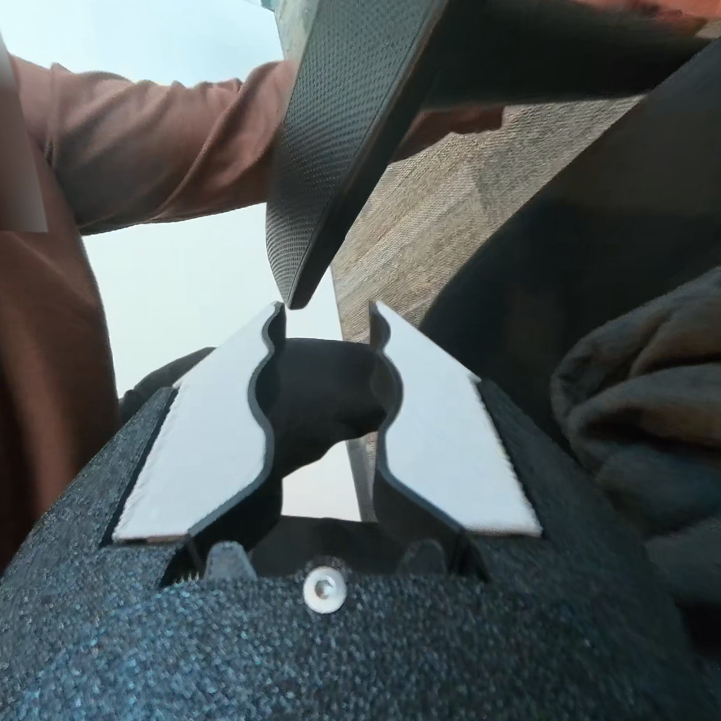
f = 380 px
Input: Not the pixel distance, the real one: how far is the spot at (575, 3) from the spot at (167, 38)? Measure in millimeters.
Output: 1814mm
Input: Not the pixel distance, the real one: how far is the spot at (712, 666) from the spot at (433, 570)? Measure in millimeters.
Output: 146mm
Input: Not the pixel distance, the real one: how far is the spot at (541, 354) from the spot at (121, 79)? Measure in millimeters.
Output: 418mm
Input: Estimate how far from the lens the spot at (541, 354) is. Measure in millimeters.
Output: 287mm
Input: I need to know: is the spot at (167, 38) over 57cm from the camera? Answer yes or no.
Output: yes
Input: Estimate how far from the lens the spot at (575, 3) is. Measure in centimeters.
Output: 18.3cm
